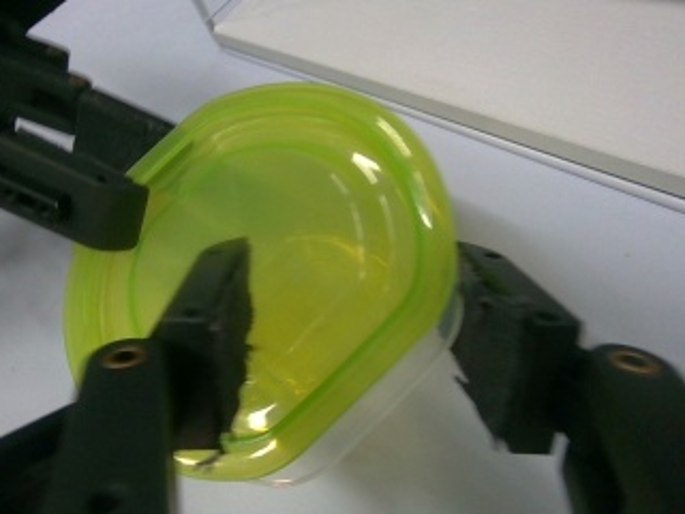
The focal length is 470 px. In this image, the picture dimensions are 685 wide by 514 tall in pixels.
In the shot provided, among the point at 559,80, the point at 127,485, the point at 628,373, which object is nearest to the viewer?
the point at 127,485

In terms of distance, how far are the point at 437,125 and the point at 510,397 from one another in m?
0.152

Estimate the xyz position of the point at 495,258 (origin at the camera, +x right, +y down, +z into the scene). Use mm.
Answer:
(31, 0, 98)

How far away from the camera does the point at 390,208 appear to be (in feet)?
0.332

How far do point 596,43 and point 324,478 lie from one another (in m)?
0.188

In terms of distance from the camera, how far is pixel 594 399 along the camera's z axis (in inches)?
2.63

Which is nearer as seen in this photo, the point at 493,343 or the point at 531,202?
the point at 493,343

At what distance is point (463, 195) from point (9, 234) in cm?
23.7

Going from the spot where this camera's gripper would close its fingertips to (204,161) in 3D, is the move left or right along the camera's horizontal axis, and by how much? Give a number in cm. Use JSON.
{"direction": "left", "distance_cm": 3.9}

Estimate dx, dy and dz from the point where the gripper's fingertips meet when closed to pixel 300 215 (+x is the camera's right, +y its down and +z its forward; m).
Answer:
(-0.009, -0.017, 0.003)

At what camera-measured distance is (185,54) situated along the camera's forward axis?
0.286m

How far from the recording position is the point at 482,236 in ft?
0.569

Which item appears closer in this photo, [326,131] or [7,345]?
[326,131]

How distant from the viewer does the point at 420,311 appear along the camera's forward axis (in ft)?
0.282

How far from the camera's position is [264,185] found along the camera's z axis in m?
0.124

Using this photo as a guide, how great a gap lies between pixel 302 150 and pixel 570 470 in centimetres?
8.9

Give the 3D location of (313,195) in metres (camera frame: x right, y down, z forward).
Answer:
(-0.007, -0.015, 0.116)

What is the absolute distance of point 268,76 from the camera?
9.94 inches

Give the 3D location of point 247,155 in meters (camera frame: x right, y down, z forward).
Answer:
(-0.027, -0.029, 0.129)

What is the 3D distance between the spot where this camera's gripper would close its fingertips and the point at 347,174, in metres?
0.026

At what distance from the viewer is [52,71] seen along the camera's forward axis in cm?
15.2

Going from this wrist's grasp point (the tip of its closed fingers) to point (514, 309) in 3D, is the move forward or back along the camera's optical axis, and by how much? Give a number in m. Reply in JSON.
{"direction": "back", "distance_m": 0.036}

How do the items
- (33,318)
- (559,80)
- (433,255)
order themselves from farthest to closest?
(33,318) → (559,80) → (433,255)

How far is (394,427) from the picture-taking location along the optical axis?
5.77 inches

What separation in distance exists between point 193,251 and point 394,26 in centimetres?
16.0

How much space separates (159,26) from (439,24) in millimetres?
204

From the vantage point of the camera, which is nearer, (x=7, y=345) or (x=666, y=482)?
(x=666, y=482)
